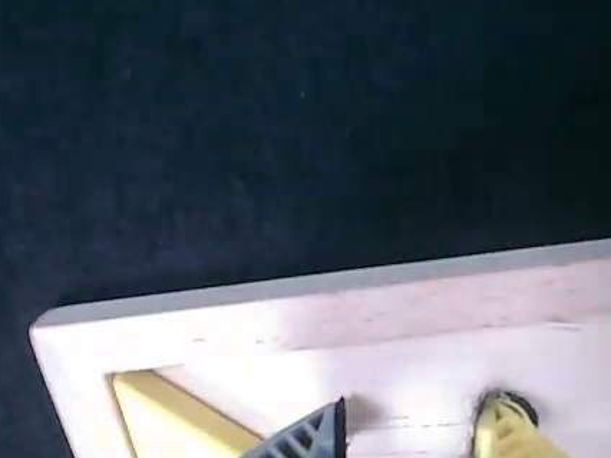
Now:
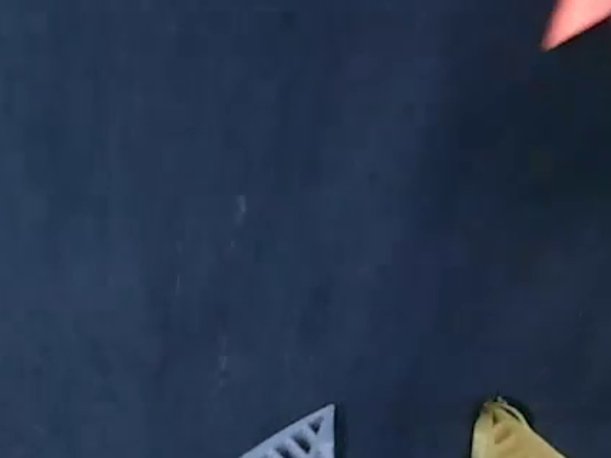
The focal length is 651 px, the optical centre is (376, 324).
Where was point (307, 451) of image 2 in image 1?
on the gripper
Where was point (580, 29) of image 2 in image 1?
out of view
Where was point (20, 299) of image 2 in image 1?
out of view
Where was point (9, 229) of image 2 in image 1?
out of view
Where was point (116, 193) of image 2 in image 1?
out of view
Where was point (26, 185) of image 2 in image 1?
out of view
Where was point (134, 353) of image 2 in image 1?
out of view
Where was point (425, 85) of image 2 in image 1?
out of view
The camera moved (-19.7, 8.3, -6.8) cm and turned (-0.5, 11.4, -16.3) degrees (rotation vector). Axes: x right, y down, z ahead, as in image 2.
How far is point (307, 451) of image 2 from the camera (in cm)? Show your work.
Match in image 1: it moves with the camera, so can't triangulate
Depth: about 11.5 cm
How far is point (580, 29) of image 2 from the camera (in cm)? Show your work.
Match in image 1: out of view, so can't triangulate
Depth: about 17.1 cm
